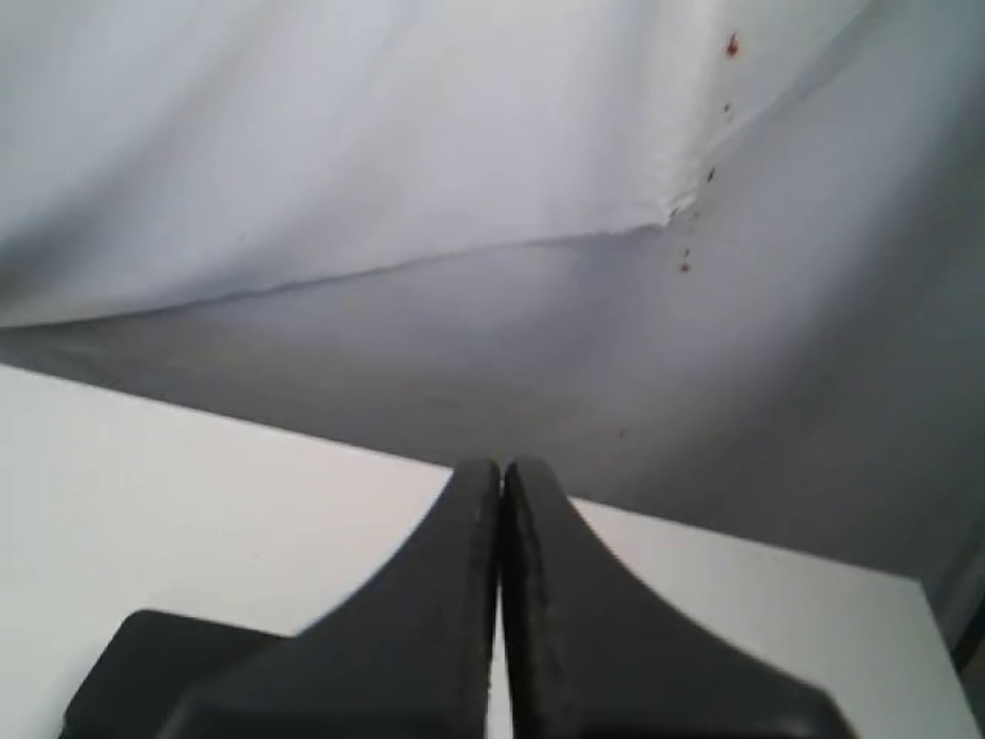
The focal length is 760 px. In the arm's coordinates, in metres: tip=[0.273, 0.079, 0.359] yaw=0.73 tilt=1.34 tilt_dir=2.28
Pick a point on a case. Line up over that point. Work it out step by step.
Case: pixel (140, 670)
Where the gripper would land: below the picture
Gap right in the picture ≈ -0.157 m
Gap up in the picture ≈ 0.182 m
Picture right, in the arm's axes = (cos(yaw), sin(yaw)) = (cos(0.73), sin(0.73)) = (0.745, 0.667)
Picture up, in the arm's axes = (-sin(yaw), cos(yaw)) = (-0.667, 0.745)
Move = gap right × picture right + gap up × picture up = -0.157 × (0.745, 0.667) + 0.182 × (-0.667, 0.745) = (-0.238, 0.031) m
New position = tip + move = (0.273, 0.079) + (-0.238, 0.031) = (0.035, 0.110) m
Distance to move = √((-0.238)² + 0.031²) = 0.240 m
Lined up already (within 0.02 m)? 0.240 ≥ 0.02, so no
